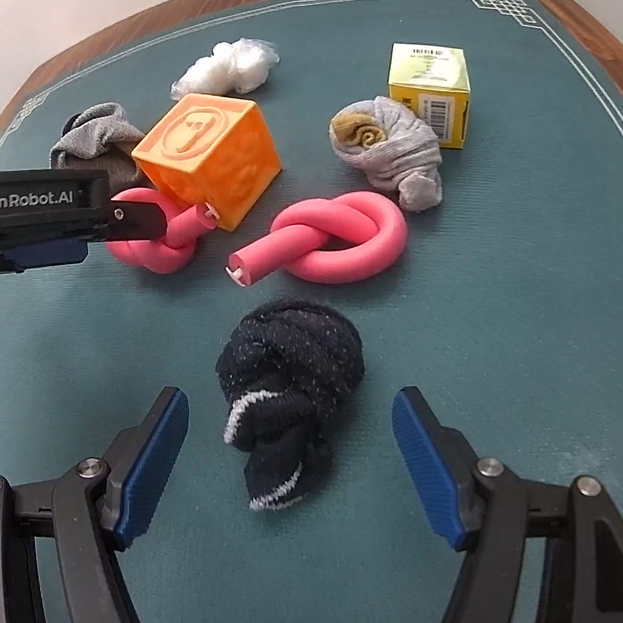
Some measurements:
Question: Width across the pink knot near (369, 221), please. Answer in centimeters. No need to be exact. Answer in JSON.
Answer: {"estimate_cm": 4}

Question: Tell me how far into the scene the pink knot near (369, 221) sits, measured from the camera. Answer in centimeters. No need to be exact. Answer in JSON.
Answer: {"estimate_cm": 17}

